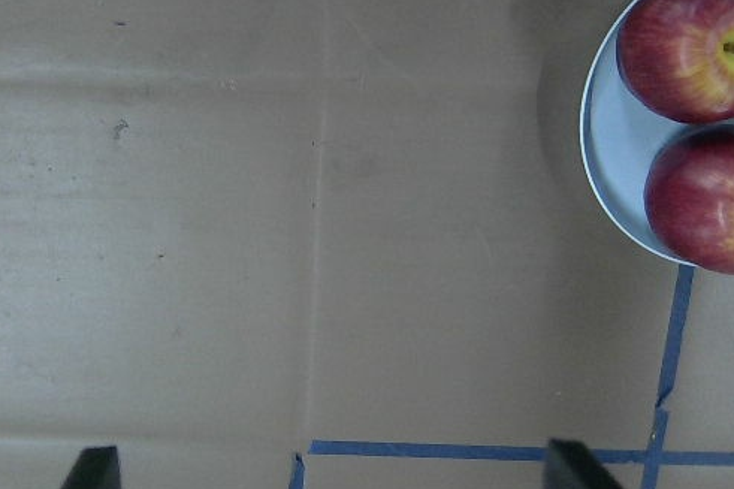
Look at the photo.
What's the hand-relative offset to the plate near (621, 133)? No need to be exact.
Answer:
right by 190 millimetres; up by 74 millimetres; forward by 259 millimetres
